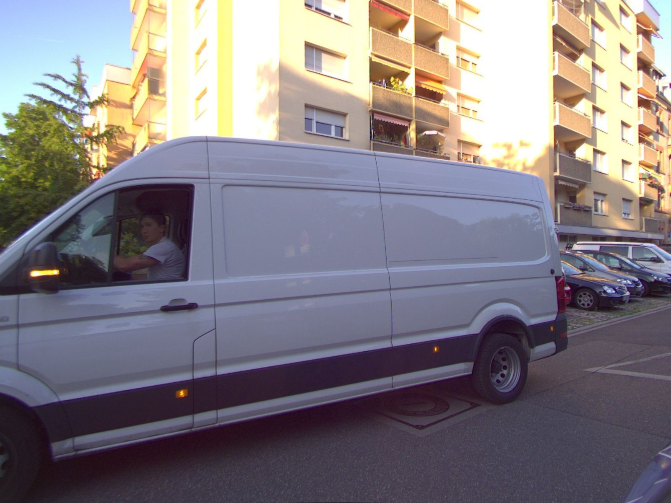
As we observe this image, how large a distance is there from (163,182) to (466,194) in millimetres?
3005

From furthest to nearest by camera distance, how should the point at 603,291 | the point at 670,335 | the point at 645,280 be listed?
the point at 645,280, the point at 603,291, the point at 670,335

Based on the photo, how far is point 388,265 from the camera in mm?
3849

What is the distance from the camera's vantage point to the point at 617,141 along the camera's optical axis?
28.9 m

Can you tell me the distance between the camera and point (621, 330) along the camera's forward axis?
8.66m

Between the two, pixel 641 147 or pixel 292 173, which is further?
pixel 641 147

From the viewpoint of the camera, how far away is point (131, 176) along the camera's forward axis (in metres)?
3.00

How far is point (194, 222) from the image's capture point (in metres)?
3.16

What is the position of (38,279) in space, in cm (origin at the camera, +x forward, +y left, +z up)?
(248, 176, -16)

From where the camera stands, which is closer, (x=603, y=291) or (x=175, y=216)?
(x=175, y=216)

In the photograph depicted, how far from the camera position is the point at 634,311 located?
38.1 ft

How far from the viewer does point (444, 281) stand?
13.6ft

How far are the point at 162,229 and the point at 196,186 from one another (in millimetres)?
501

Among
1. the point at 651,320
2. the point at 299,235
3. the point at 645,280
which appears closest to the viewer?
the point at 299,235

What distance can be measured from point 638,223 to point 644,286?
21750mm

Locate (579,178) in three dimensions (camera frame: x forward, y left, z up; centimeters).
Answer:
(2497, -1471, 425)

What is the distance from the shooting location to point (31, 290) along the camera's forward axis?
257cm

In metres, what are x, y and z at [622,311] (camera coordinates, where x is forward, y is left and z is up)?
(11.43, -7.90, -1.58)

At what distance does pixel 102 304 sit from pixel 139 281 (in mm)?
264

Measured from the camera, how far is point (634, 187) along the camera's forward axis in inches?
1217

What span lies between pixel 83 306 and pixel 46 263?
0.34 meters

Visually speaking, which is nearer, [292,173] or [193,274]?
[193,274]

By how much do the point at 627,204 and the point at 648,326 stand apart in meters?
26.5
